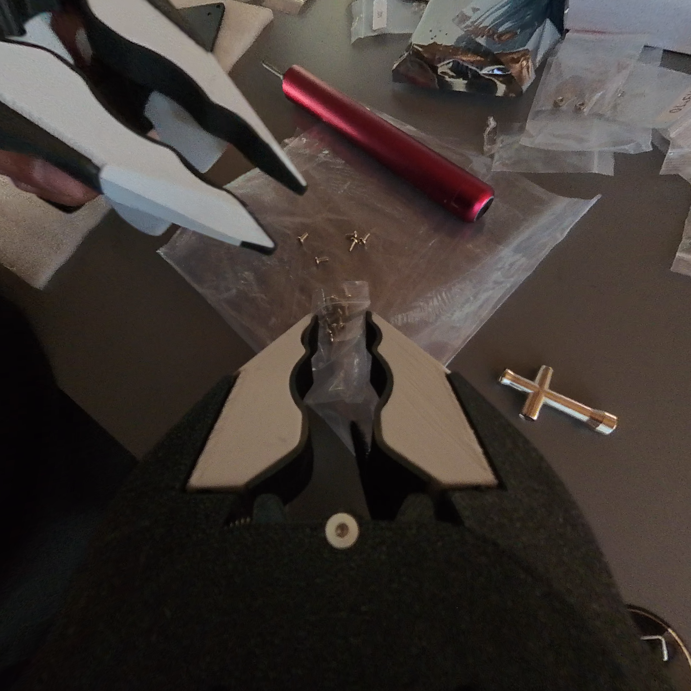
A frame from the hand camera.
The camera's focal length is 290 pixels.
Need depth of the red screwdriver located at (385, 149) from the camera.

~169 millimeters

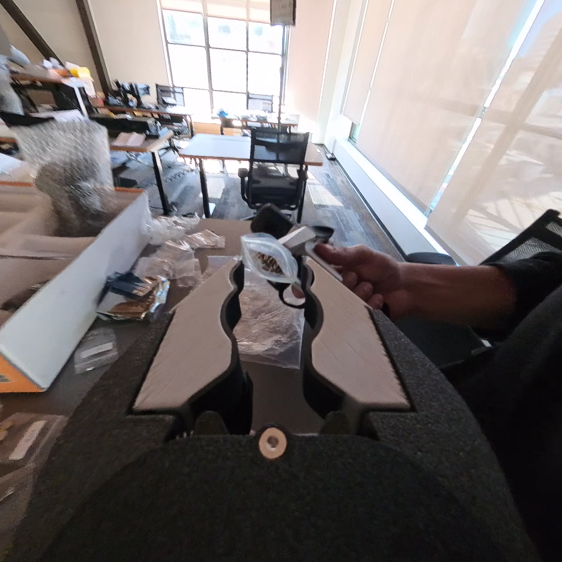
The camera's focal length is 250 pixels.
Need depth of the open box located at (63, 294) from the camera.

~265 millimeters

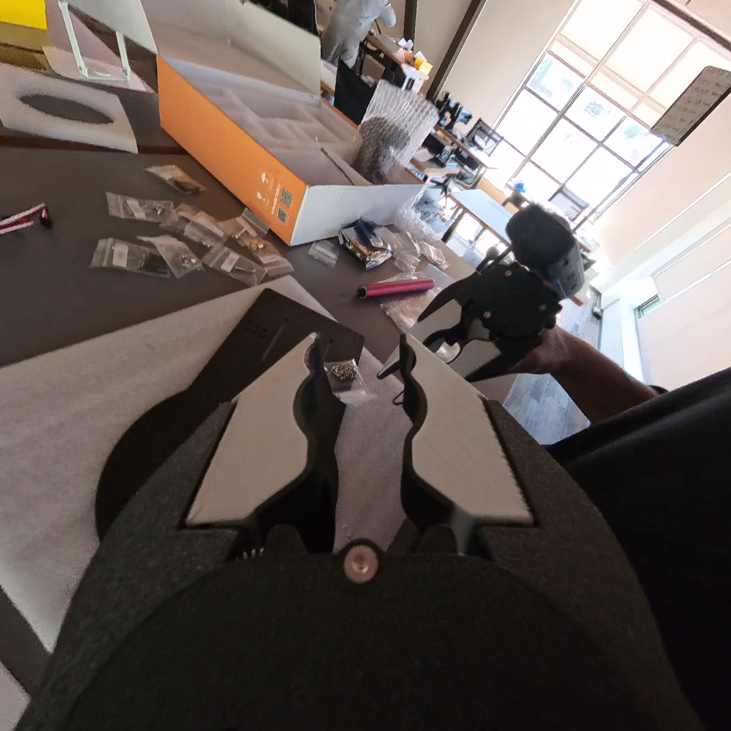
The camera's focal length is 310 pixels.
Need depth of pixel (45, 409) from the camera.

~203 millimeters

